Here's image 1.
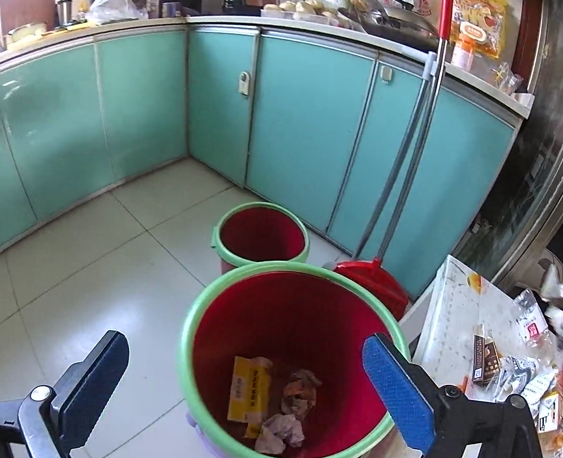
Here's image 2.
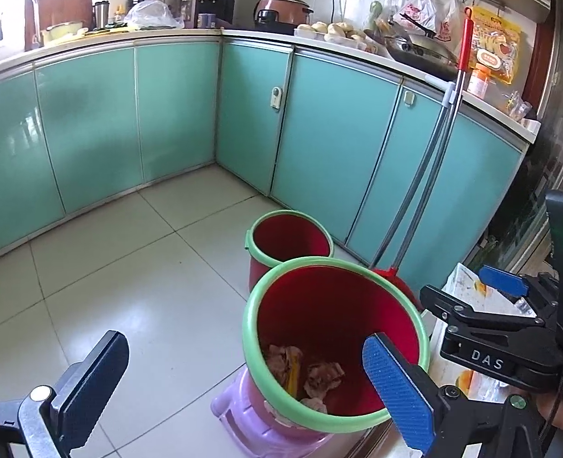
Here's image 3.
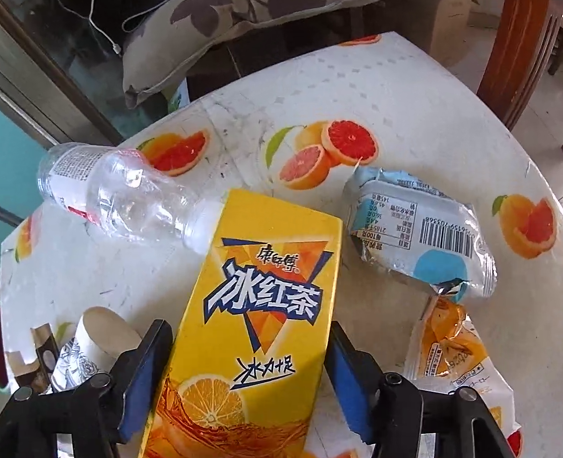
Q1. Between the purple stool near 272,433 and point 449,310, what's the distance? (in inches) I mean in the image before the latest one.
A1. 15.9

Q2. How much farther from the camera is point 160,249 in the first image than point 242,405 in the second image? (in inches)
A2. 19.5

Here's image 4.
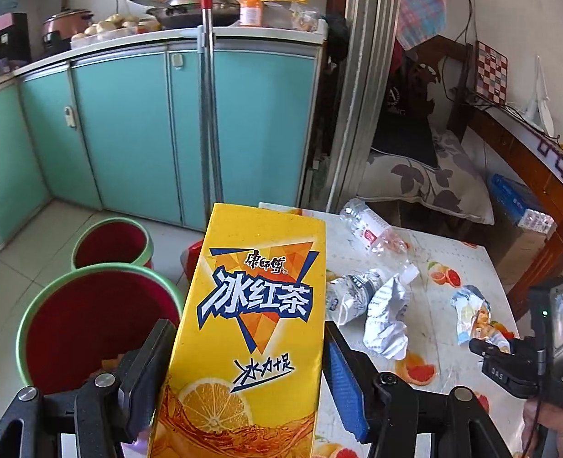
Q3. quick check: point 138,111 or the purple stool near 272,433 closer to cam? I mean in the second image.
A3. purple stool near 272,433

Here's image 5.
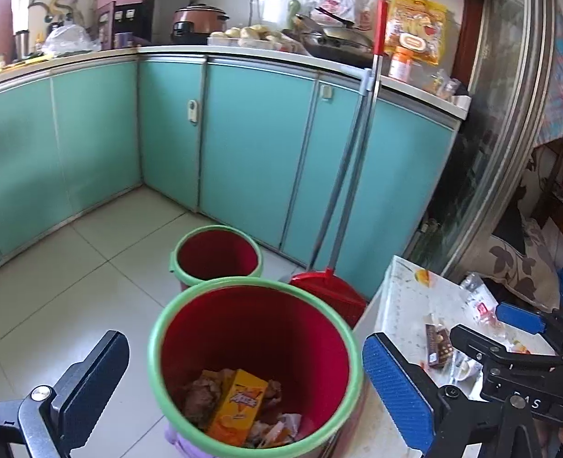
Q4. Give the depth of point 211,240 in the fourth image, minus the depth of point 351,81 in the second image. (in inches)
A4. -27.6

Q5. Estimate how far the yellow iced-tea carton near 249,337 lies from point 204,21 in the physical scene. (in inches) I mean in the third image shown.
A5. 17.6

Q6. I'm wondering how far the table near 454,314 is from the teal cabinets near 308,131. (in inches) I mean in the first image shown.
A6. 28.6

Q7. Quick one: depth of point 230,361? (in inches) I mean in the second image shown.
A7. 28.1

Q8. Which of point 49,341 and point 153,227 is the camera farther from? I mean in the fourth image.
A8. point 153,227

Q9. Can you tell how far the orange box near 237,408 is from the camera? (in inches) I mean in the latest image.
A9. 13.9

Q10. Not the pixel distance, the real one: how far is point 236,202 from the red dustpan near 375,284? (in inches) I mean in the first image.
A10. 27.1

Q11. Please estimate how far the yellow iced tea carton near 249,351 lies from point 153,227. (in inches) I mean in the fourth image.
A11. 43.7

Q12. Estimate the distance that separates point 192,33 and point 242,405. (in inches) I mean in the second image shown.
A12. 51.5

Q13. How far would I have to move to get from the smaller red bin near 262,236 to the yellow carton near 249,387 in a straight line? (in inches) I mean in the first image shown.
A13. 20.0

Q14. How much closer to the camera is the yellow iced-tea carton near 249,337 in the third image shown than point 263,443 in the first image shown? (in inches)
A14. 8.8

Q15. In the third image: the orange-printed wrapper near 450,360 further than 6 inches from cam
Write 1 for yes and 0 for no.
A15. 0

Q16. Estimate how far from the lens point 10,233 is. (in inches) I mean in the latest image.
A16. 29.1

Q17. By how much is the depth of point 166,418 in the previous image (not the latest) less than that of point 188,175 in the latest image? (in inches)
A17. 42.9

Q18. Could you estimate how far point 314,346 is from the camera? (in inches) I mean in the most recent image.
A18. 15.2

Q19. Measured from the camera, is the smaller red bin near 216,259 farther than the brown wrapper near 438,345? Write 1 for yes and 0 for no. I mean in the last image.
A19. 1

